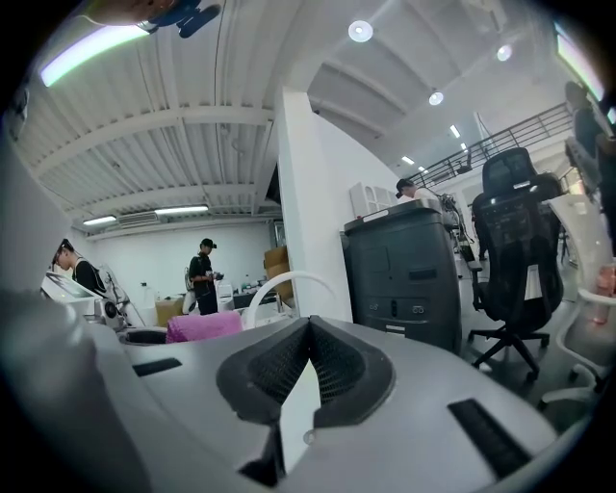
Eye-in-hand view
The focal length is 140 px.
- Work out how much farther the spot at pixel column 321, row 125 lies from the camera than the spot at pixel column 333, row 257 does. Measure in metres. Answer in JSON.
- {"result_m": 1.42}
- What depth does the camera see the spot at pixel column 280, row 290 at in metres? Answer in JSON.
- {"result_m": 1.81}
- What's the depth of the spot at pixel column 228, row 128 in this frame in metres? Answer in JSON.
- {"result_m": 1.43}
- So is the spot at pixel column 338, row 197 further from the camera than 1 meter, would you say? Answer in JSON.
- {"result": true}
